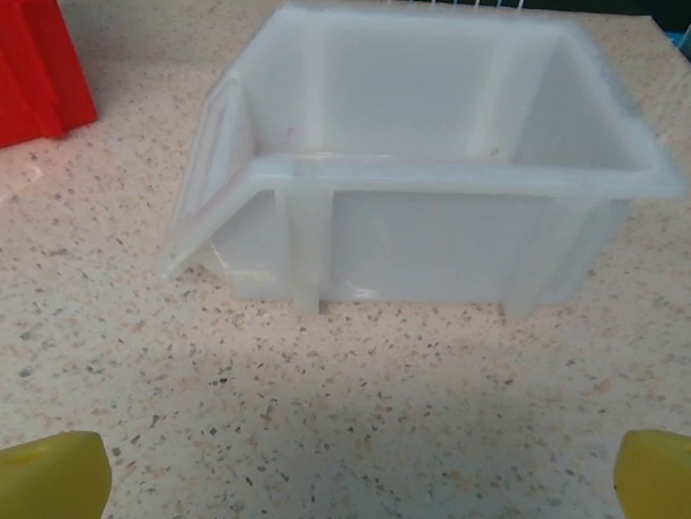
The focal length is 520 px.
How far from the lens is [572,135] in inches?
8.65

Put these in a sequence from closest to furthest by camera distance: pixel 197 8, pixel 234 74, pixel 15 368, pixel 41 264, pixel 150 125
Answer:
pixel 15 368 < pixel 41 264 < pixel 234 74 < pixel 150 125 < pixel 197 8

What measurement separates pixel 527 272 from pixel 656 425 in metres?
0.077

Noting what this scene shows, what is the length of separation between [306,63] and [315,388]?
5.96 inches

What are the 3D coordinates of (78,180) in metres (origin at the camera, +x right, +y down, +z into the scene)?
(-0.137, -0.040, 0.264)

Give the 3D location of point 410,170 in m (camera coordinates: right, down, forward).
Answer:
(0.021, -0.028, 0.163)

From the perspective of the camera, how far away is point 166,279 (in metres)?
0.227

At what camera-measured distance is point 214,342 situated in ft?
0.682

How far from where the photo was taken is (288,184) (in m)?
0.160

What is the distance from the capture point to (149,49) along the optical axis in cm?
35.3

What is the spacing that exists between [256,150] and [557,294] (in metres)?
0.166

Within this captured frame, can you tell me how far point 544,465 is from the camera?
182mm

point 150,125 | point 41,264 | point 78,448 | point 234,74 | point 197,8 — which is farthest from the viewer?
point 197,8

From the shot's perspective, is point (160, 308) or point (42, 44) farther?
point (42, 44)

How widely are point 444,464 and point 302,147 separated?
0.182 metres

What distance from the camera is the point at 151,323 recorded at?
0.212 meters

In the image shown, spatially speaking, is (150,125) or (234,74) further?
(150,125)

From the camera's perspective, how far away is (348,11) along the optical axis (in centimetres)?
23.1

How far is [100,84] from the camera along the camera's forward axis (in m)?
0.322

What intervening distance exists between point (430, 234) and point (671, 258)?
0.497 feet

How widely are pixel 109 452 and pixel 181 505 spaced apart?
33 mm

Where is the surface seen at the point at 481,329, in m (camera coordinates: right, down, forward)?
(0.058, 0.030, 0.220)

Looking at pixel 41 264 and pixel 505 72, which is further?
pixel 505 72
